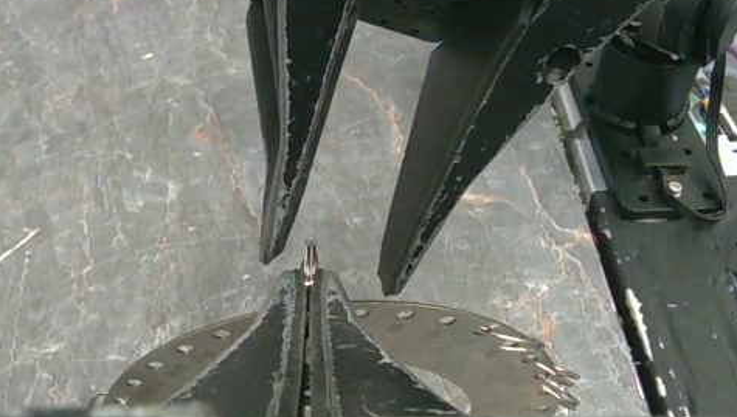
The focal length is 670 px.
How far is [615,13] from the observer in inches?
5.46

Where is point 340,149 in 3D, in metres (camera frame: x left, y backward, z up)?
(0.021, -0.489, 0.043)

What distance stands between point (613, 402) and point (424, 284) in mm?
120

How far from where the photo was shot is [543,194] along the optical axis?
1.496 feet

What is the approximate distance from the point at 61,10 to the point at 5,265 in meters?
0.320

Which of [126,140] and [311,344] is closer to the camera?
[311,344]

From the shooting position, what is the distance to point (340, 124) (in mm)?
508

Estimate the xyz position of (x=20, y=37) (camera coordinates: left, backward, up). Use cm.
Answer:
(32.8, -60.6, 16.1)

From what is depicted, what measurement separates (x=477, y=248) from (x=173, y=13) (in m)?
0.383

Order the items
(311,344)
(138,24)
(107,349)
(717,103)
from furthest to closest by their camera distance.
(138,24)
(717,103)
(107,349)
(311,344)

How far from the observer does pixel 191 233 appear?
44.2 centimetres

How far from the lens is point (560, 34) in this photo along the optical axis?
0.144 metres

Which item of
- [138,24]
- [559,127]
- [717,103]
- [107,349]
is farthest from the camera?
[138,24]

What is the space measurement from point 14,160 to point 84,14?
20.3 centimetres

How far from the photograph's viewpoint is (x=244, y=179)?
0.474 m

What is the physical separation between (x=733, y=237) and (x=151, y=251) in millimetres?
364

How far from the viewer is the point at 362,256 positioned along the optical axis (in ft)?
1.398

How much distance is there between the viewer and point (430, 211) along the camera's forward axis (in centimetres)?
17.3

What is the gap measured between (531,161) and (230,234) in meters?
0.213

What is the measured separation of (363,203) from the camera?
1.493 ft

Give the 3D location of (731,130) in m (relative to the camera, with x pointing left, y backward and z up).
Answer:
(-0.256, -0.492, 0.055)

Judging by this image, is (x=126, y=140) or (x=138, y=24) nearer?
(x=126, y=140)

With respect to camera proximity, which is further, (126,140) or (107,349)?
(126,140)
